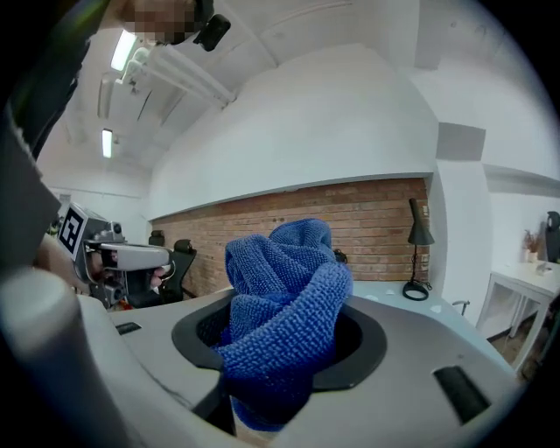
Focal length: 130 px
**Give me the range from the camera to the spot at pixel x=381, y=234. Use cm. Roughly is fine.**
73

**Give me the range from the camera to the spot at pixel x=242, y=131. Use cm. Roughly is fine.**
118

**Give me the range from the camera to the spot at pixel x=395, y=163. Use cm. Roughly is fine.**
60

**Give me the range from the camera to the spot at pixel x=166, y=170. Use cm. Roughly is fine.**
228

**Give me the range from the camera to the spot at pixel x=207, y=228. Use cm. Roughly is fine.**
155

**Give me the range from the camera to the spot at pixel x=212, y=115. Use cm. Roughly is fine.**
156

